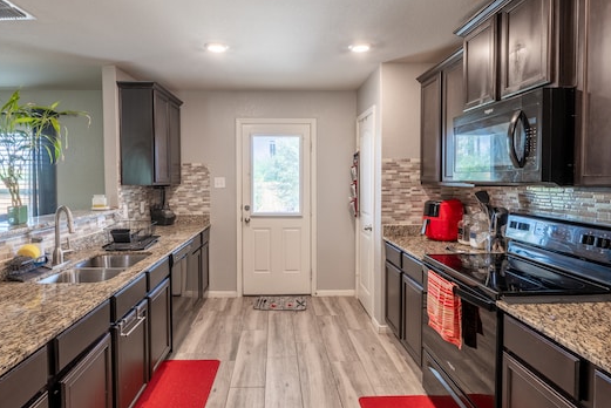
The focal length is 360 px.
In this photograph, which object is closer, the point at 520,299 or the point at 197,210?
the point at 520,299

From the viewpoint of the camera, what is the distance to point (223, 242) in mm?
4095

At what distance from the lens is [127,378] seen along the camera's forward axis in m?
1.90

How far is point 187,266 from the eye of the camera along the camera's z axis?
3.11 m

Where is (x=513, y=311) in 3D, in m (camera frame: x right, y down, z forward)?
(0.81, 0.42, 1.47)

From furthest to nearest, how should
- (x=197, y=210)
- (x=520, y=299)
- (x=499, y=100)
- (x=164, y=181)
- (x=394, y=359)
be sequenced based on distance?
(x=197, y=210)
(x=164, y=181)
(x=394, y=359)
(x=499, y=100)
(x=520, y=299)

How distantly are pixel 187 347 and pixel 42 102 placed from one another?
3.35m

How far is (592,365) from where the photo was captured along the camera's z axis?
1.14m

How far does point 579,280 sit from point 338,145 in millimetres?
2710

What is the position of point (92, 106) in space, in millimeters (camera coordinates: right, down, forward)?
(-2485, -1140, 3960)

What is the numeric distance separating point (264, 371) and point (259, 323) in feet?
2.77

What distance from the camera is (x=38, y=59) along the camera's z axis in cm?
279

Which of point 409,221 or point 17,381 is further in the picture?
point 409,221

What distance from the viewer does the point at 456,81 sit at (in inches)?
100

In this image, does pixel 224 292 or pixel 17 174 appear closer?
pixel 17 174

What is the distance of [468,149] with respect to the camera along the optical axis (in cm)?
223

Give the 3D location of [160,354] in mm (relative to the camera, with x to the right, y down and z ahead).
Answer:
(-1005, 1035, 2440)

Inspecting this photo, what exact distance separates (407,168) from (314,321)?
5.52 feet

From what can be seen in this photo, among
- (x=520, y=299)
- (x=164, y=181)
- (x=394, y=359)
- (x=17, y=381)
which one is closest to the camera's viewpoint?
(x=17, y=381)

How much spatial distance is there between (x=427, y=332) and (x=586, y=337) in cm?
118

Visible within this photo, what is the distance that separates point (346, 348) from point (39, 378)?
2258 millimetres

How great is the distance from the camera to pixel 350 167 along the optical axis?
13.5 ft

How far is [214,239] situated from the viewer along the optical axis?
407 cm
